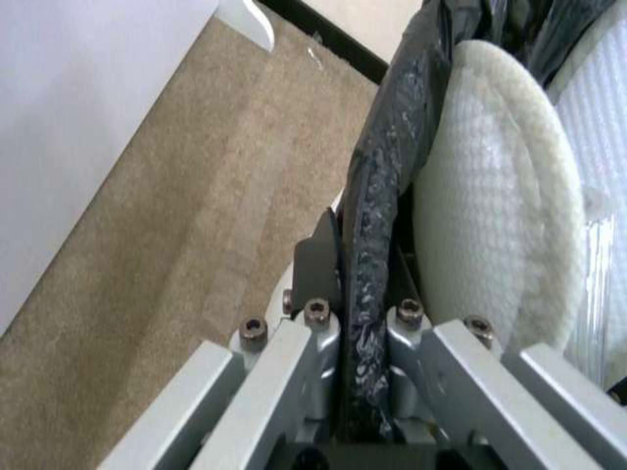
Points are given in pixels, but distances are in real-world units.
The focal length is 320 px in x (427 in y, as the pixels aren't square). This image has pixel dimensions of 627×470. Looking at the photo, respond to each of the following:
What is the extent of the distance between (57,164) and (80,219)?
11.0 centimetres

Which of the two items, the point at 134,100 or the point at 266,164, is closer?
the point at 134,100

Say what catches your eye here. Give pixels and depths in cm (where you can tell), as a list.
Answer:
- slipper sole (496, 215)
- black bag (375, 215): 10.5 cm

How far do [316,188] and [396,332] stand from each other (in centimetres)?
55.3

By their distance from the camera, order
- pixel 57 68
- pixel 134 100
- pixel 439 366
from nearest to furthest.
pixel 439 366 → pixel 57 68 → pixel 134 100

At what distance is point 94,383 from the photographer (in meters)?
0.399

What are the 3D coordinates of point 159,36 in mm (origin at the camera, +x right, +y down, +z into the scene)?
(-237, -233, 498)

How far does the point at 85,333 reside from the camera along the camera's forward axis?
1.359 ft

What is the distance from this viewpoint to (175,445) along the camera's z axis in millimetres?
63

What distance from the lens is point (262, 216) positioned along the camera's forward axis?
572 millimetres

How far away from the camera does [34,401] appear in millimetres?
373

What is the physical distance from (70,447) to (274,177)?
415mm

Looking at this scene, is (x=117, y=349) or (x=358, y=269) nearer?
(x=358, y=269)

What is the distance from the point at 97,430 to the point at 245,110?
1.521ft

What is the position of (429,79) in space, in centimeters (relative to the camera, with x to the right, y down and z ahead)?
(4.6, -4.5, 12.4)

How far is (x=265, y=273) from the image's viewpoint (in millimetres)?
536

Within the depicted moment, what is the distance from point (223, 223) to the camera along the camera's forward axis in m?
0.539

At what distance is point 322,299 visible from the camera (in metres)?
0.099
